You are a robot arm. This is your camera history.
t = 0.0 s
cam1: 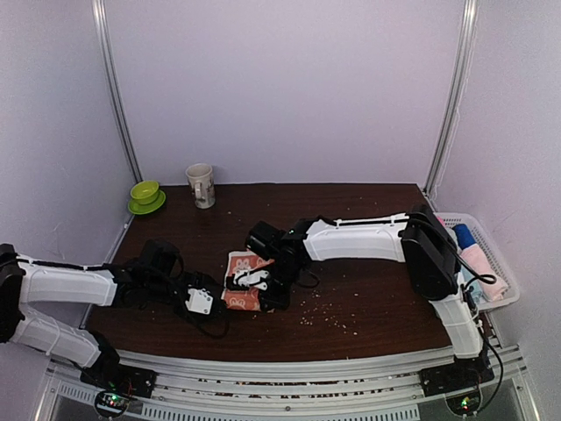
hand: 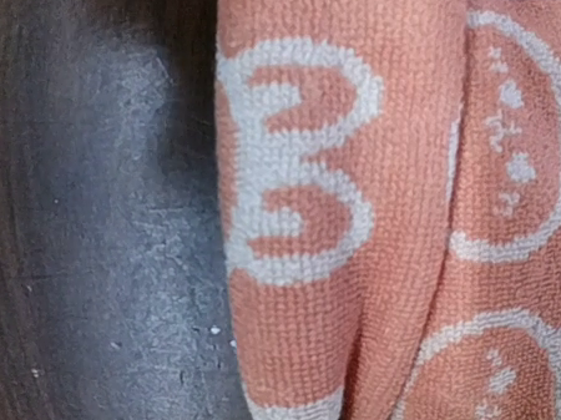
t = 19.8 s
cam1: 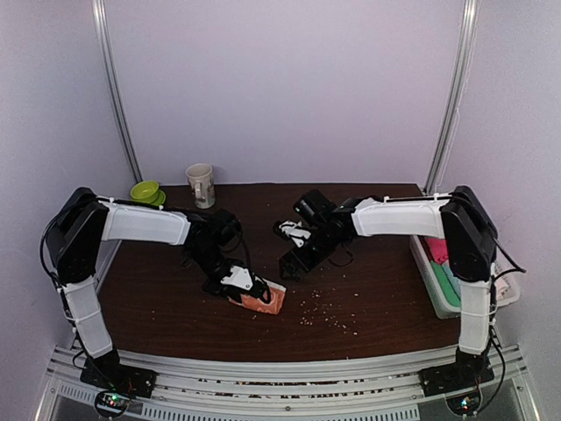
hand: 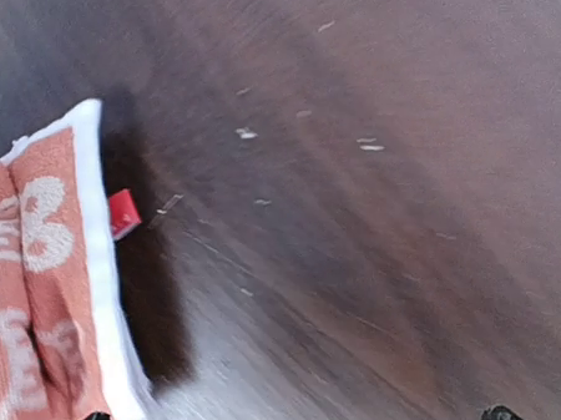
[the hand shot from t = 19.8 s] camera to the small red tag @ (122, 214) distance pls Roughly 16.1 centimeters.
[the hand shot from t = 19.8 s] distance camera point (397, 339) Roughly 14.6 centimeters.
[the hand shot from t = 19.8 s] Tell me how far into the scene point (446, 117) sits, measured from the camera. Roughly 15.2 centimeters.
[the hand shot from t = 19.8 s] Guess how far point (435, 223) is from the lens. Roughly 14.9 centimeters.
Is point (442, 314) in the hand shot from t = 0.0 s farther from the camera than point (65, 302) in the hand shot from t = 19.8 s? No.
